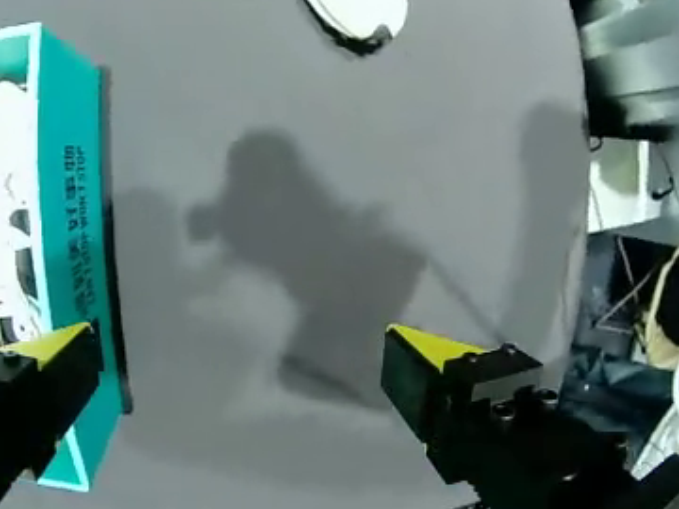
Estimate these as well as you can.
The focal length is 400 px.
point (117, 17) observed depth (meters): 0.292
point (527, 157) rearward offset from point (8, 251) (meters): 0.216
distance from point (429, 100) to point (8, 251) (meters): 0.425
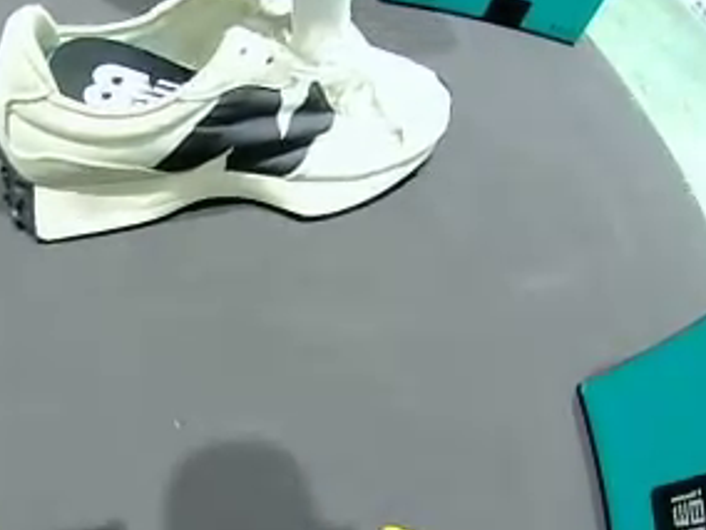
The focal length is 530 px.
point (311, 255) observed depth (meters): 0.309
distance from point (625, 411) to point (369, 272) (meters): 0.204
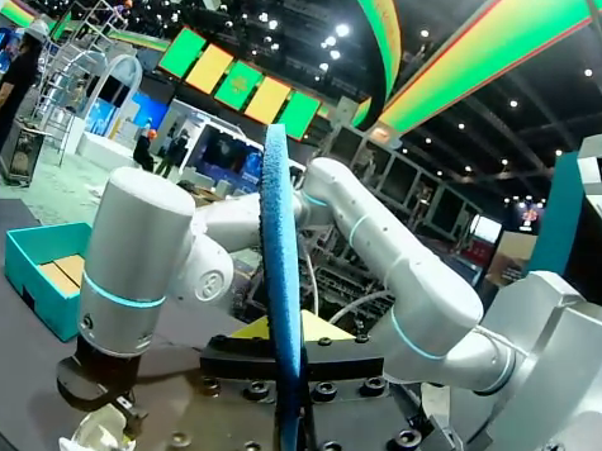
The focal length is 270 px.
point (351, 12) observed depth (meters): 3.781
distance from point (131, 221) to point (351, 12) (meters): 5.462
